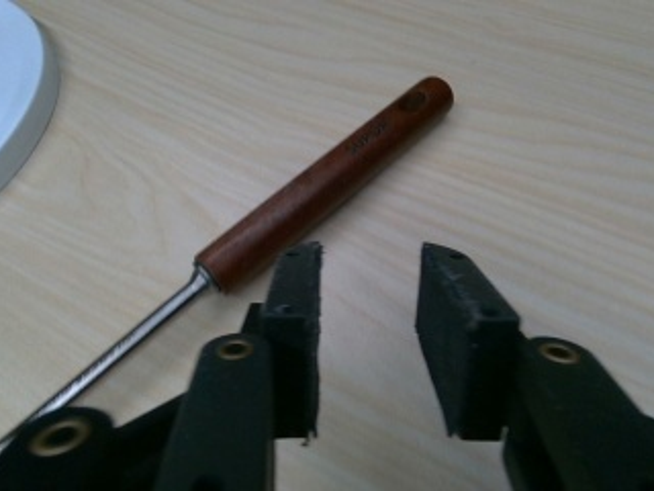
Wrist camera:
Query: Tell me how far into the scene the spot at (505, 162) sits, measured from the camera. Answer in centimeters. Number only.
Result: 18.0
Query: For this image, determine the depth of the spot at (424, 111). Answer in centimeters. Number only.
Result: 18.2
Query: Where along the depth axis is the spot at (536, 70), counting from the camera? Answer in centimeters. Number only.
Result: 20.6
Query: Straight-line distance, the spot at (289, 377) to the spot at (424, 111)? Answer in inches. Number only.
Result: 5.5
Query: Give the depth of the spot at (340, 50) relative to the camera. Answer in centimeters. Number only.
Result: 22.3
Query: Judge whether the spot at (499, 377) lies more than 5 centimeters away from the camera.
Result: yes
